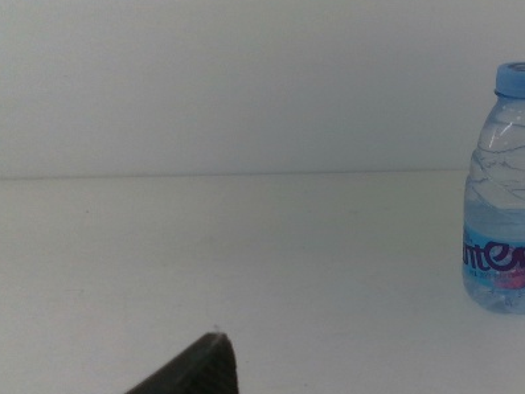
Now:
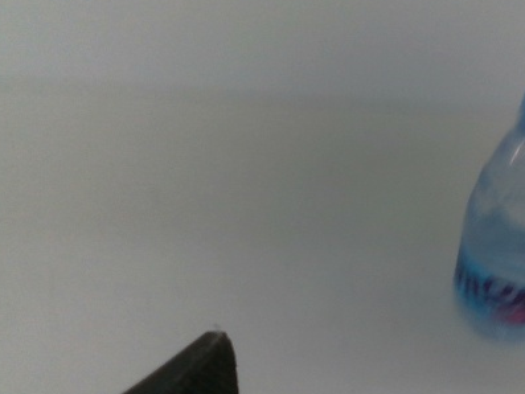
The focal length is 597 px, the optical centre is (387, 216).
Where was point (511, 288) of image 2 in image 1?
[506, 251]
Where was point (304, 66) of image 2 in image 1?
[324, 143]
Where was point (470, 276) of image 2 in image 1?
[472, 250]
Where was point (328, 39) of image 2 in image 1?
[343, 117]
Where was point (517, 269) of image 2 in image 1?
[510, 228]
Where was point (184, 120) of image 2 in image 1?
[224, 191]
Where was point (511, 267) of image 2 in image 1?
[504, 228]
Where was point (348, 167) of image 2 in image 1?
[365, 211]
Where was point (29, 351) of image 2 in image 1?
[96, 341]
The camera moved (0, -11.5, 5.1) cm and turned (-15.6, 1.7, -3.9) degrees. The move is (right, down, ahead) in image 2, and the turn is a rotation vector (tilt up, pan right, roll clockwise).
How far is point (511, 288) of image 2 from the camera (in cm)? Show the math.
Same point in image 1: (506, 251)
Lens distortion: small
Corrected for the turn = (506, 251) rotated by (15.6, -1.7, 3.9) degrees = (493, 94)
Shift in y = 94 − 288 = -194 px
Pixels from centre = 94 − 216 = -122 px
Depth = (focal length × move down − pixels from centre × move ahead) / shift = (597 × (-11.5) − (-122) × 5.1) / (-194) = (-6865.5 − (-622.2)) / (-194) = -6243.3 / (-194) = 32.2 cm
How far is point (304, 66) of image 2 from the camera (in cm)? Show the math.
Same point in image 1: (324, 143)
Lens distortion: small
Corrected for the turn = (324, 143) rotated by (15.6, -1.7, 3.9) degrees = (312, -38)
Shift in y = -38 − 66 = -104 px
Pixels from centre = -38 − 216 = -254 px
Depth = (focal length × move down − pixels from centre × move ahead) / shift = (597 × (-11.5) − (-254) × 5.1) / (-104) = (-6865.5 − (-1295.4)) / (-104) = -5570.1 / (-104) = 53.6 cm
